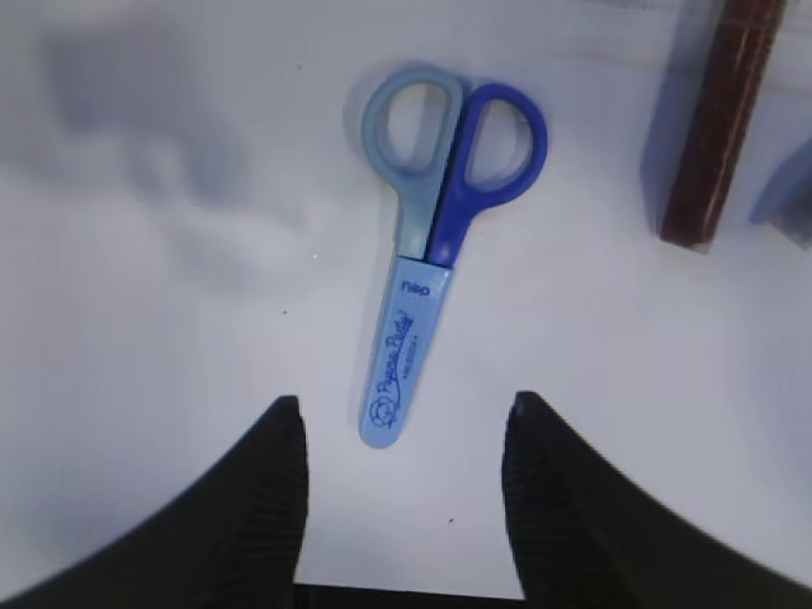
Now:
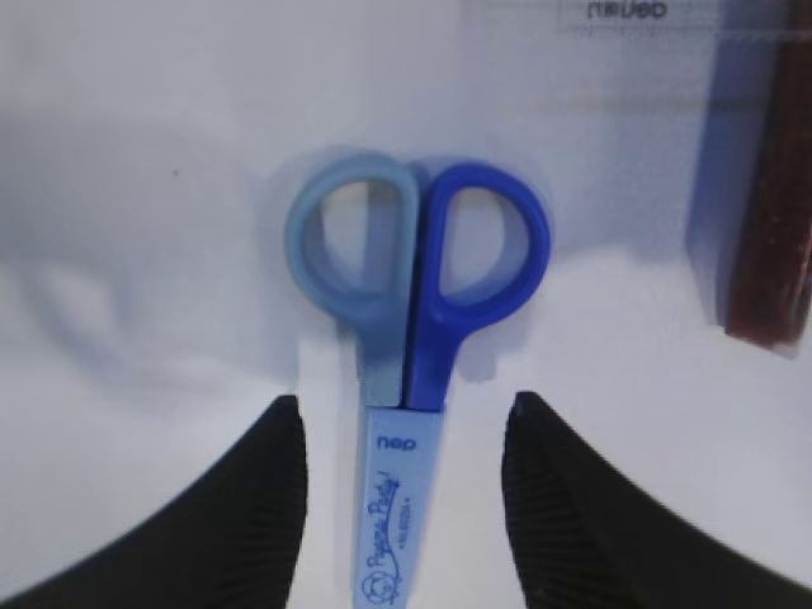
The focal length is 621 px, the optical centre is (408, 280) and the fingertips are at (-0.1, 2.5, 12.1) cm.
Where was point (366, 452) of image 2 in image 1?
[391, 293]
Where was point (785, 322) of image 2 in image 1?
[702, 226]
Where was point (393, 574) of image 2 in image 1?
[395, 400]
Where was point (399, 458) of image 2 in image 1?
[415, 301]
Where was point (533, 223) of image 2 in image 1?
[537, 134]
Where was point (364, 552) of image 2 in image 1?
[377, 378]
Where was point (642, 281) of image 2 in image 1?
[606, 192]
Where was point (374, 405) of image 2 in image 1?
[404, 255]
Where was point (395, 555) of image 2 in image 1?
[399, 383]
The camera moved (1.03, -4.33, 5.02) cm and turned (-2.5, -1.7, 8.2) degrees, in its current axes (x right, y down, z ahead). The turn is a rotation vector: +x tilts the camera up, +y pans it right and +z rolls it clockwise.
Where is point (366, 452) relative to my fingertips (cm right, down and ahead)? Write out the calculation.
Same point in image 1: (391, 293)
Lens distortion: small
Without the rotation = (391, 293) rotated by (2.5, 1.7, -8.2) degrees = (409, 267)
Disparity in y = 267 - 452 = -185 px
Pixels from centre = 267 - 280 = -13 px
Depth = (focal length * move down - pixels from centre * move ahead) / disparity = (621 * (-4.33) - (-13) * 5.02) / (-185) = (-2688.93 - (-65.26)) / (-185) = -2623.67 / (-185) = 14.2 cm
Right of the camera = (x - centre x) * depth / focal length = (366 - 408) * 14.2 / 621 = -1.0 cm
Down from the camera = (y - centre y) * depth / focal length = (452 - 280) * 14.2 / 621 = 3.9 cm
From the fingertips = (right, down, depth) - fingertips = (-1.0, 3.9, 14.2) - (-0.1, 2.5, 12.1) = (-0.9, 1.4, 2.1) cm
Between the fingers? no
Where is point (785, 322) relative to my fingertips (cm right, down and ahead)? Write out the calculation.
Same point in image 1: (702, 226)
Lens distortion: small
Without the rotation = (702, 226) rotated by (2.5, 1.7, -8.2) degrees = (714, 154)
Disparity in y = 154 - 322 = -168 px
Pixels from centre = 154 - 280 = -126 px
Depth = (focal length * move down - pixels from centre * move ahead) / disparity = (621 * (-4.33) - (-126) * 5.02) / (-168) = (-2688.93 - (-632.52)) / (-168) = -2056.41 / (-168) = 12.2 cm
Right of the camera = (x - centre x) * depth / focal length = (785 - 408) * 12.2 / 621 = 7.4 cm
Down from the camera = (y - centre y) * depth / focal length = (322 - 280) * 12.2 / 621 = 0.8 cm
From the fingertips = (right, down, depth) - fingertips = (7.4, 0.8, 12.2) - (-0.1, 2.5, 12.1) = (7.5, -1.7, 0.1) cm
Between the fingers? no
